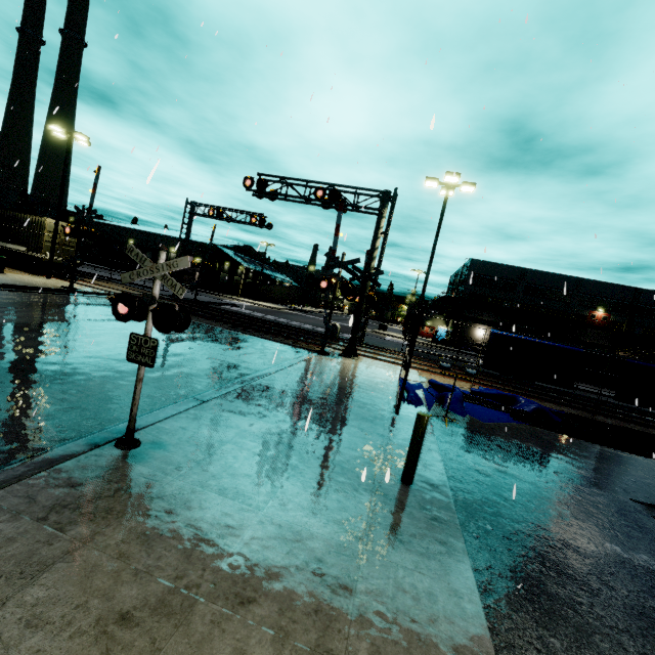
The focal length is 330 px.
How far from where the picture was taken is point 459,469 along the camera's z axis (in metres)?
6.81

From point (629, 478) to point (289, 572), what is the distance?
10.0 m

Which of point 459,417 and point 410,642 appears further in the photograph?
point 459,417

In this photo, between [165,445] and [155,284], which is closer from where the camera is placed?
[155,284]

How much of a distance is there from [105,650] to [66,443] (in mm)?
3469

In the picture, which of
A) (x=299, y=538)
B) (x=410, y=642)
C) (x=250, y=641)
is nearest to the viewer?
(x=250, y=641)

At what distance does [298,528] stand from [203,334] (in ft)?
45.7

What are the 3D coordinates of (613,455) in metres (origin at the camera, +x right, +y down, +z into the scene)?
(9.08, 4.08, 10.39)

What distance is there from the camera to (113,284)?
2880 centimetres

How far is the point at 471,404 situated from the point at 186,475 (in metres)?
11.4

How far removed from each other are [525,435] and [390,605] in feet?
30.9

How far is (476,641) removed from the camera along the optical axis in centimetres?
291

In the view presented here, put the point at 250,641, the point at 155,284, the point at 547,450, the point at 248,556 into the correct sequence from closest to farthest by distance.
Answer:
1. the point at 250,641
2. the point at 248,556
3. the point at 155,284
4. the point at 547,450

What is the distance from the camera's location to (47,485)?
362cm

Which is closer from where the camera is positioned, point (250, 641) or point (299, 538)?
point (250, 641)

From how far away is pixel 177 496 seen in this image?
3.90 meters

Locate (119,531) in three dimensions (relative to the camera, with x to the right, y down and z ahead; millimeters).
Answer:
(-2053, 2013, 3229)

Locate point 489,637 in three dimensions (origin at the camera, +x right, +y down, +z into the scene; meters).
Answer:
(1.48, 2.82, 2.98)

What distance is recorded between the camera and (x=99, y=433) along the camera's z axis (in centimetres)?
484

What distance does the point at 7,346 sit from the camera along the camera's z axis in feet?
27.8

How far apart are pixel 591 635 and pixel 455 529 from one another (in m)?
1.52

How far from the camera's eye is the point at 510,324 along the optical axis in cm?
5262

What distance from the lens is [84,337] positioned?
10.9 meters
